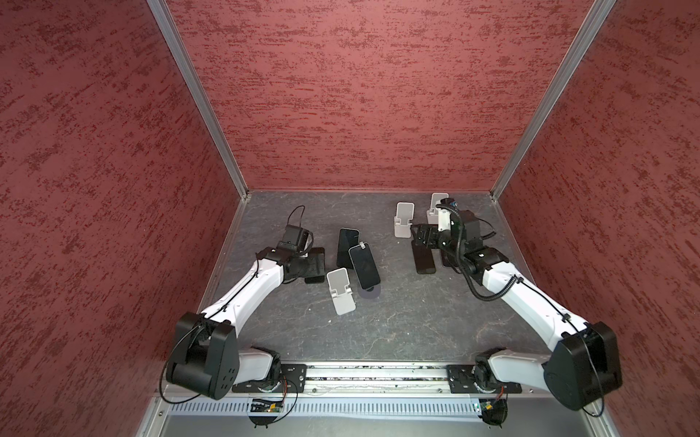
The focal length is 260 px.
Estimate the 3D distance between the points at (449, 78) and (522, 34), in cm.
21.8
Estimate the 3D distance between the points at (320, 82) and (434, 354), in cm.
93.5
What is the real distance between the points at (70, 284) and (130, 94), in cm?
45.4
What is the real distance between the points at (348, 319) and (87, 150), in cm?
77.9
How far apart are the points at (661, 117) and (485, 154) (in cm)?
53.8
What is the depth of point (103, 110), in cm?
57.8
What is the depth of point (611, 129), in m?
0.71
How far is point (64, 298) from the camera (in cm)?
50.9
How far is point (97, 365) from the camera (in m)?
0.57
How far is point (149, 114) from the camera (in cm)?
70.5
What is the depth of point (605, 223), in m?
0.72
